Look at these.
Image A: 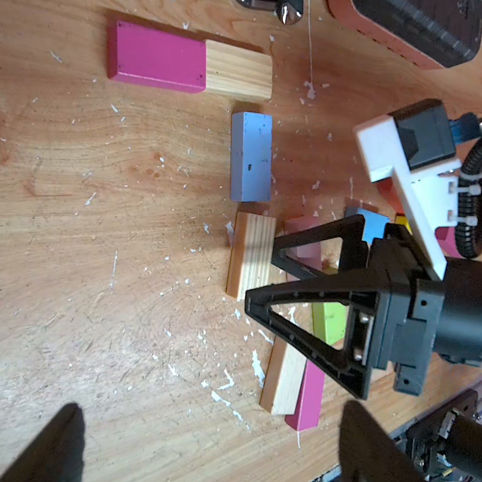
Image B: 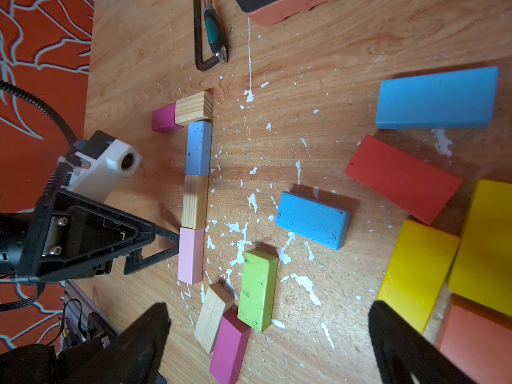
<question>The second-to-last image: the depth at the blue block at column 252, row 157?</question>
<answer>approximately 268 mm</answer>
